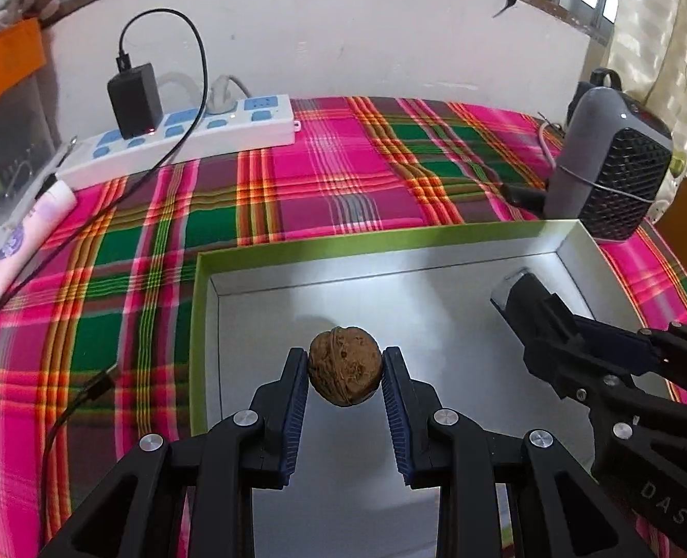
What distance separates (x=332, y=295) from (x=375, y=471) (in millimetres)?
91

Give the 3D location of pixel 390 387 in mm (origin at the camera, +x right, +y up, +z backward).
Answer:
(15, -35, -97)

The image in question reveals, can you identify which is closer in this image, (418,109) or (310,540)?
(310,540)

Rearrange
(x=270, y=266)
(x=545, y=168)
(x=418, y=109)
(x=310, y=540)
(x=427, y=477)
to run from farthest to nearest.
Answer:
(x=418, y=109) > (x=545, y=168) > (x=270, y=266) > (x=310, y=540) > (x=427, y=477)

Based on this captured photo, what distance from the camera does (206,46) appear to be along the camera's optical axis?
0.296 meters

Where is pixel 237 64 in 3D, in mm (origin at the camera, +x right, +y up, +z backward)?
(-139, 280, -329)

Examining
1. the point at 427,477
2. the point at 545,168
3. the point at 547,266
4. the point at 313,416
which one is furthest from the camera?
the point at 545,168

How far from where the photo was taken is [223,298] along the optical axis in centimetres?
16.1

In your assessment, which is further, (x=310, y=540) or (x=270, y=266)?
(x=270, y=266)

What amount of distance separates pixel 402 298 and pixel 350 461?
0.291 feet

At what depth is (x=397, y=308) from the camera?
165 millimetres

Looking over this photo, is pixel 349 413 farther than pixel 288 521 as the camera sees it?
Yes

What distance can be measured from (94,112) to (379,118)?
403mm

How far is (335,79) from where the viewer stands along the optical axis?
377 millimetres

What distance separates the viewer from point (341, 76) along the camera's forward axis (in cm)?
37.6

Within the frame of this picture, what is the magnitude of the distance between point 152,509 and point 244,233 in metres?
0.171

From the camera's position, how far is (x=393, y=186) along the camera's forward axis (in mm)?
232

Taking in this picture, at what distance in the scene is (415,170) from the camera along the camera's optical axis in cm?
25.0

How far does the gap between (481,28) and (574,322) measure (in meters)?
0.461

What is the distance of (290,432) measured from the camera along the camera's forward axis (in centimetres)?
7.6

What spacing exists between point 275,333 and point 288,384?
0.061 meters

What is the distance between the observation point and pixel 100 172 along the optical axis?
0.728 feet

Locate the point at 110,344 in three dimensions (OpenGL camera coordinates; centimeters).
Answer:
(-13.1, -3.7, -14.0)
